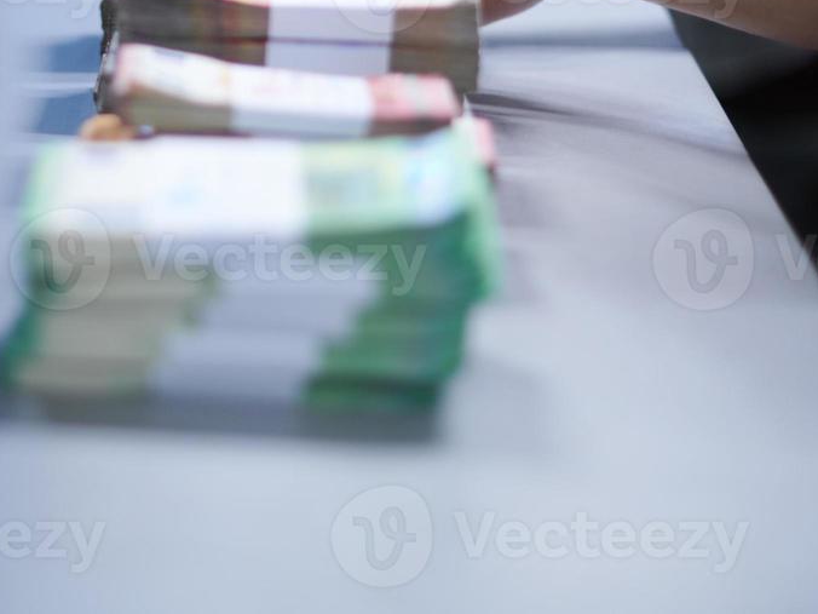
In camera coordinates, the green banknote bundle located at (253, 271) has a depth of 0.69 m.
